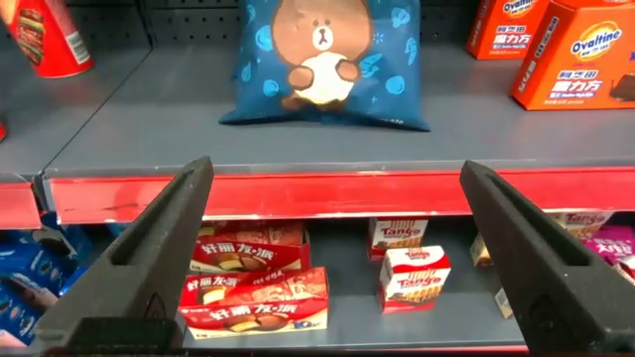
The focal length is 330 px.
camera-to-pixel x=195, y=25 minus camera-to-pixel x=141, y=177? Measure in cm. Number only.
20.4
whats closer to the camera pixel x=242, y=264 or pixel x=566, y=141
pixel x=566, y=141
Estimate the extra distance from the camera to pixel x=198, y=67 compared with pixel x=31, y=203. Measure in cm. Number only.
16.4
